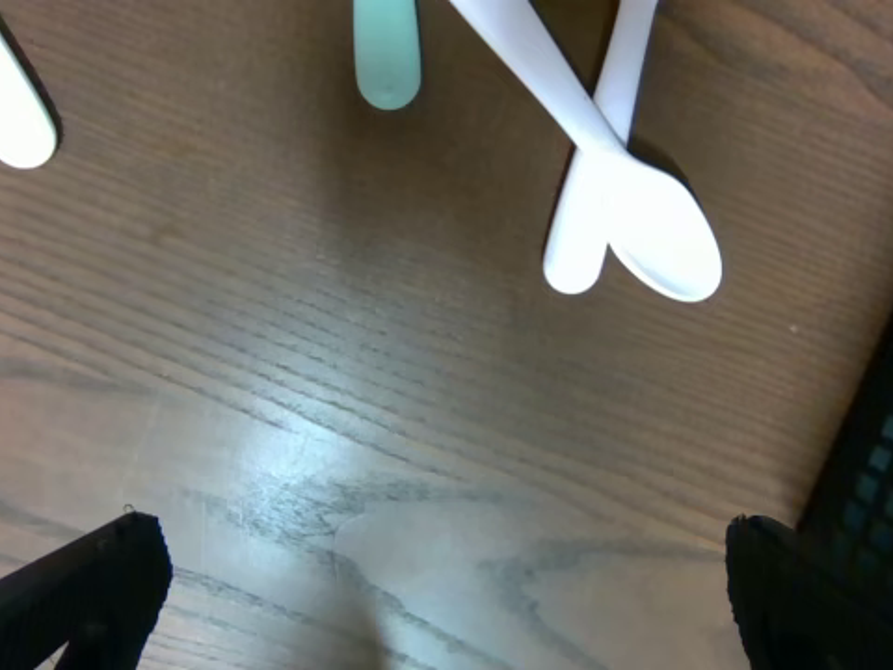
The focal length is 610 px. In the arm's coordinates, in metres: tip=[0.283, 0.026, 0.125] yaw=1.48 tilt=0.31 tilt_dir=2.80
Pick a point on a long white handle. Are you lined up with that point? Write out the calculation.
Long white handle: pixel (2, 103)
Where the gripper would land: (407, 368)
Error right in the picture ≈ -0.136 m
Error up in the picture ≈ 0.093 m
Picture right, in the arm's axes = (cos(yaw), sin(yaw)) = (cos(1.48), sin(1.48)) = (0.091, 0.996)
Picture up, in the arm's axes = (-sin(yaw), cos(yaw)) = (-0.996, 0.091)
Move = error right × picture right + error up × picture up = -0.136 × (0.091, 0.996) + 0.093 × (-0.996, 0.091) = (-0.105, -0.127) m
New position = tip + move = (0.283, 0.026) + (-0.105, -0.127) = (0.178, -0.101) m
Length of the move = √((-0.105)² + (-0.127)²) = 0.165 m
Lined up (within 0.02 m)? 0.165 ≥ 0.02, so no
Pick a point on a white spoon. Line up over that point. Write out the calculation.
White spoon: pixel (644, 205)
Where the gripper would land: (407, 368)
Error right in the picture ≈ 0.084 m
Error up in the picture ≈ 0.061 m
Picture right, in the arm's axes = (cos(yaw), sin(yaw)) = (cos(1.48), sin(1.48)) = (0.091, 0.996)
Picture up, in the arm's axes = (-sin(yaw), cos(yaw)) = (-0.996, 0.091)
Move = error right × picture right + error up × picture up = 0.084 × (0.091, 0.996) + 0.061 × (-0.996, 0.091) = (-0.053, 0.089) m
New position = tip + move = (0.283, 0.026) + (-0.053, 0.089) = (0.230, 0.115) m
Length of the move = √((-0.053)² + 0.089²) = 0.104 m
Already lined up (within 0.02 m)? 0.104 ≥ 0.02, so no
